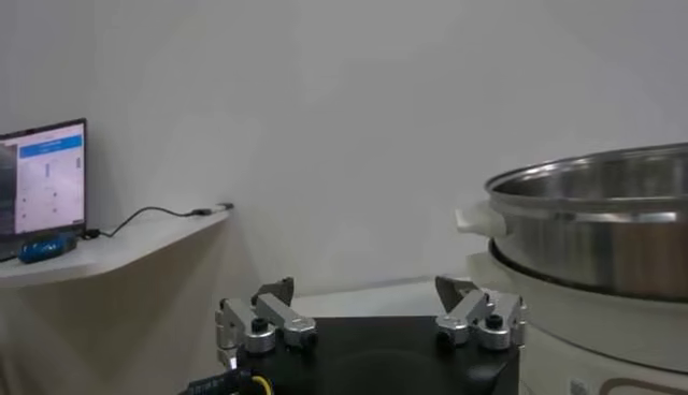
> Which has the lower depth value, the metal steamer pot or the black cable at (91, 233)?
the metal steamer pot
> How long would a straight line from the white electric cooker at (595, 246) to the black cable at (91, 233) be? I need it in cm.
77.1 cm
